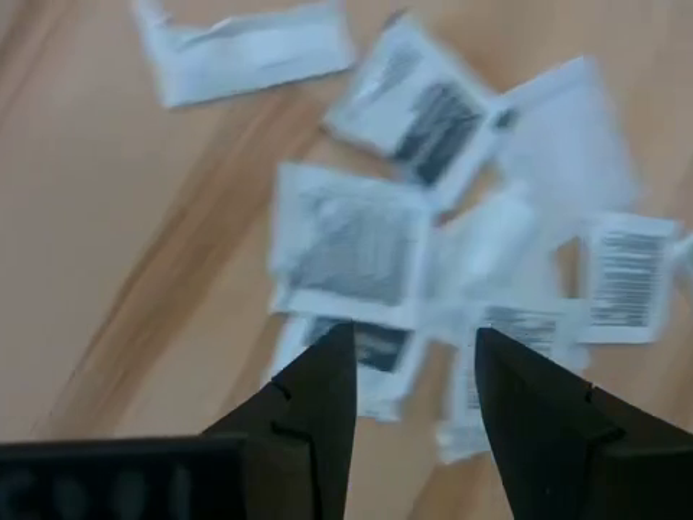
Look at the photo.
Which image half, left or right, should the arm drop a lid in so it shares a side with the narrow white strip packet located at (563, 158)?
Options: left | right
right
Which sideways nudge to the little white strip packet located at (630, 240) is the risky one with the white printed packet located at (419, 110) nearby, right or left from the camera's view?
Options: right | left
left
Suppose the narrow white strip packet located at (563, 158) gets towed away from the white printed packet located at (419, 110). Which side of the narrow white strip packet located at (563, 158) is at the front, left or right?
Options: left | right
right
